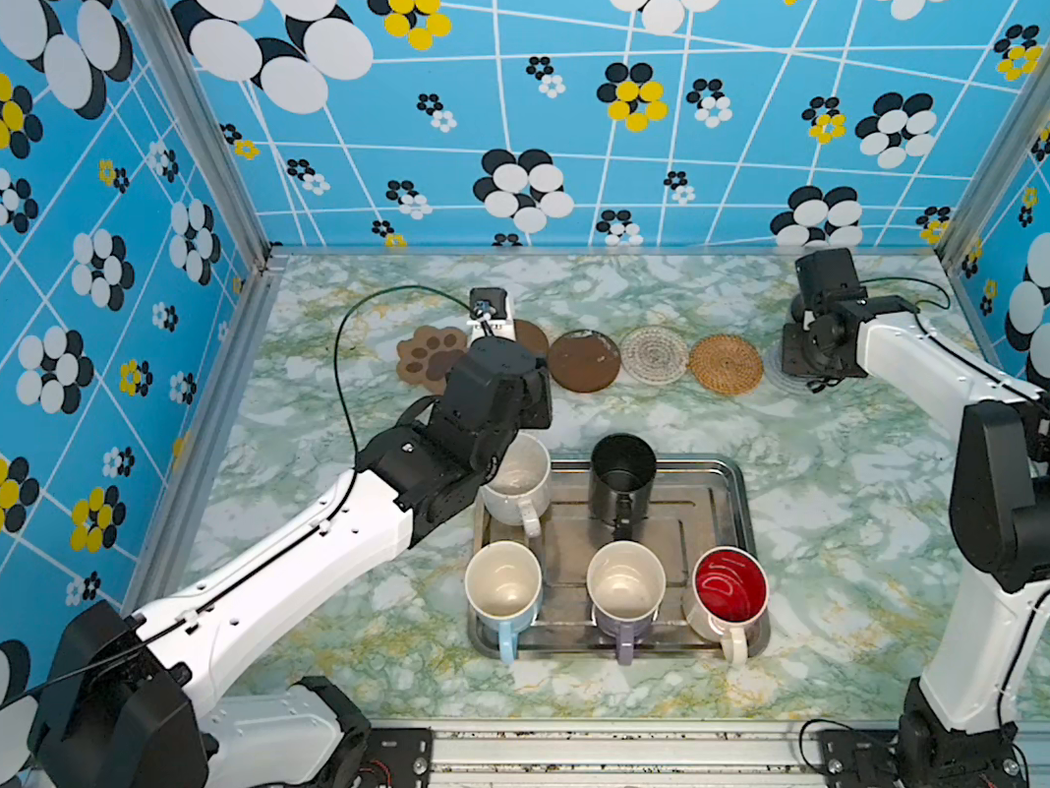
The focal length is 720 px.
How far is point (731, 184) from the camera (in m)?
1.172
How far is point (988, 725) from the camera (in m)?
0.634
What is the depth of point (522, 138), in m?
1.105
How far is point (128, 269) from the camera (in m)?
0.915
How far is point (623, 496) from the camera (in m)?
0.870
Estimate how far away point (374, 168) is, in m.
1.143
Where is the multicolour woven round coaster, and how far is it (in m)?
(652, 356), 1.085 m
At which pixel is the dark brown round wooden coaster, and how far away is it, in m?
(529, 336), 1.113 m
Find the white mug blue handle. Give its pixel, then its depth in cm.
(503, 581), 86.1 cm
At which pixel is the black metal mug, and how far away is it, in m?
(623, 466), 0.918 m
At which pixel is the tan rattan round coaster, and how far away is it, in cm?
(725, 364), 108.0 cm
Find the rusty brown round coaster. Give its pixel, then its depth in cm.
(584, 359), 108.9 cm
